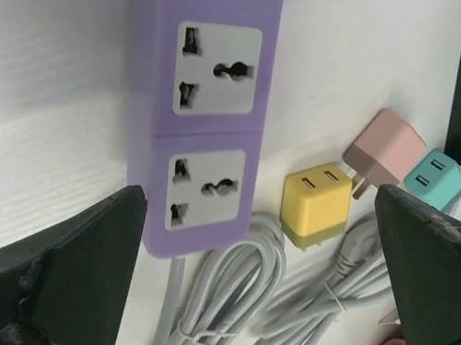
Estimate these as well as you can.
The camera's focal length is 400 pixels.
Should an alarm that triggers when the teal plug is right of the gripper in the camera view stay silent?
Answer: no
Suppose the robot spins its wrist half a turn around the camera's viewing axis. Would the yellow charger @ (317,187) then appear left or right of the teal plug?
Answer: right
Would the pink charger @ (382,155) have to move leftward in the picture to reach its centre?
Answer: yes
